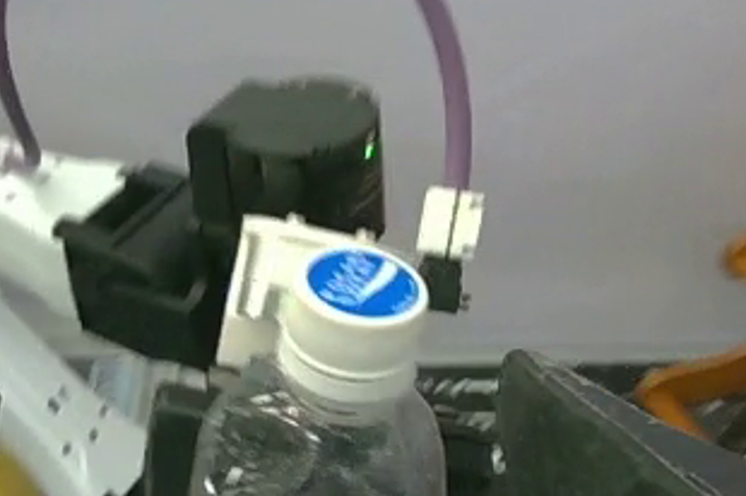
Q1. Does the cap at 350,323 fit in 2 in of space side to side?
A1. Yes

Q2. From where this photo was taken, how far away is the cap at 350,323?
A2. 7.4 in

